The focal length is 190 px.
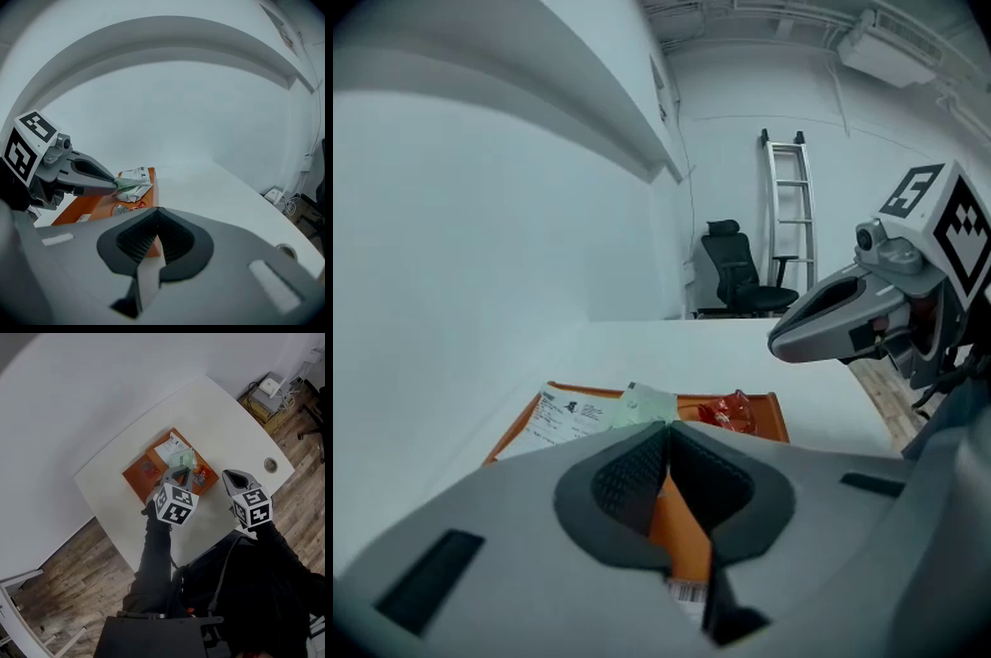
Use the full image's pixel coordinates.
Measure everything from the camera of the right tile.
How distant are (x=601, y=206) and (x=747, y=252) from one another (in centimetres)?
155.8

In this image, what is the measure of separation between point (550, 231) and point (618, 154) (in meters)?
0.626

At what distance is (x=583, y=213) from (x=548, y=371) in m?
0.473

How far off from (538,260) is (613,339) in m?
0.253

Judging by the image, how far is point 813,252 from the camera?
1.491 m

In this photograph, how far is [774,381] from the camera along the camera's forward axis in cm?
27.2

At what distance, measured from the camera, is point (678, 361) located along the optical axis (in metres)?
0.353

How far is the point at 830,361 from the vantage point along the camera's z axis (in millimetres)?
282

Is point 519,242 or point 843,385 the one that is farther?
point 519,242

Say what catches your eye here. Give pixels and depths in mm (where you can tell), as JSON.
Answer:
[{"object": "barcode label", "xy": [685, 594]}, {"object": "red packet", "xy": [729, 411], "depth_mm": 146}, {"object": "white sheet", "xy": [570, 413], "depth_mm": 171}]

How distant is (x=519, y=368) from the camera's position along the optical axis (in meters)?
0.338

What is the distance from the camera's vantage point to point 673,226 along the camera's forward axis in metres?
1.478

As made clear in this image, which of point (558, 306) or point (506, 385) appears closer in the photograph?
point (506, 385)

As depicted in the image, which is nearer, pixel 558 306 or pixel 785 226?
pixel 558 306

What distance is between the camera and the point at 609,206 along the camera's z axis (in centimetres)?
67.0

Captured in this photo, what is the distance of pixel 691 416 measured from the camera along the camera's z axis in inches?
6.45

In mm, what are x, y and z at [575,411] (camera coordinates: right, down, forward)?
(-85, 80, 175)

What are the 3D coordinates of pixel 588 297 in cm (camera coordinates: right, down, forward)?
(-22.5, -9.7, 57.9)
